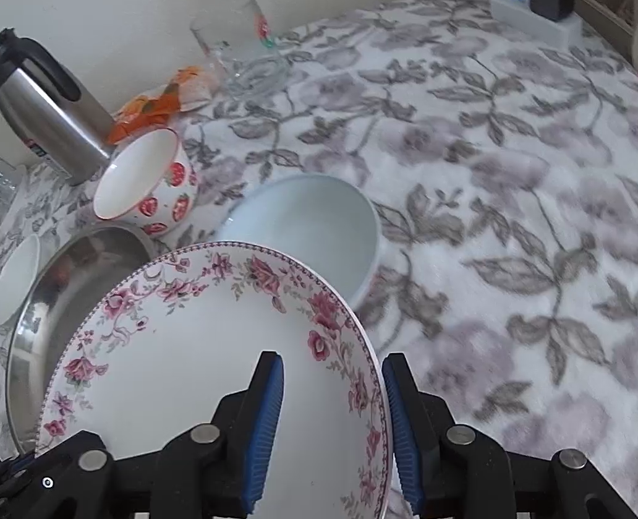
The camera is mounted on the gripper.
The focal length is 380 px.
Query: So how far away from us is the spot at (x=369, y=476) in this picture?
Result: 0.10 m
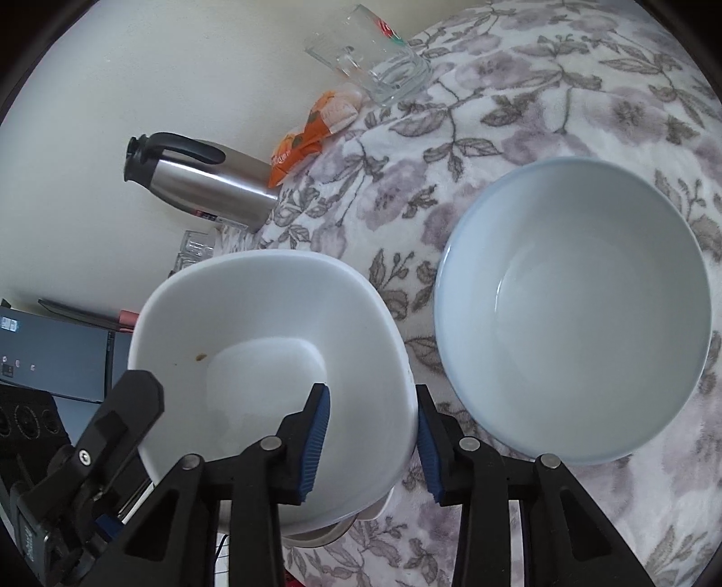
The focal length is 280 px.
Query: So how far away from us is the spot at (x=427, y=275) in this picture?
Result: 0.18 m
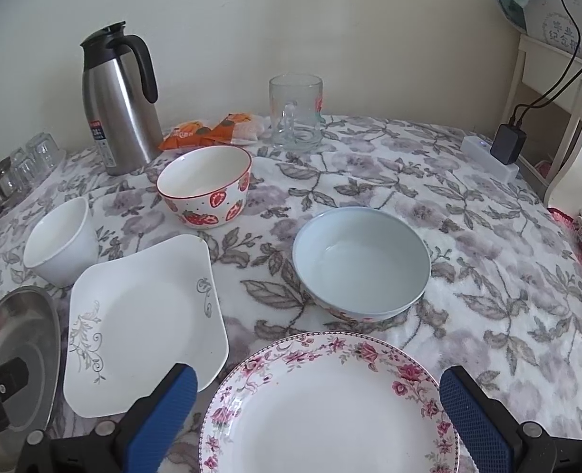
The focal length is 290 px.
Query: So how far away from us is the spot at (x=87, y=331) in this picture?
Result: 0.24 m
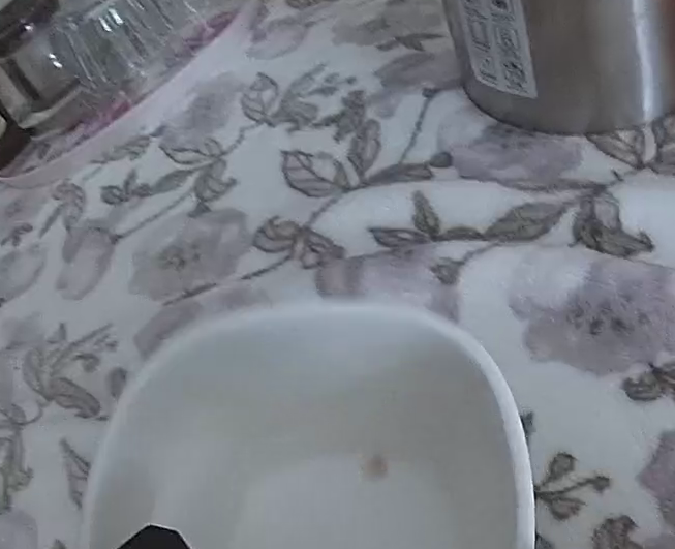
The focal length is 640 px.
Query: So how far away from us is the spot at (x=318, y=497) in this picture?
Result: 0.19 m
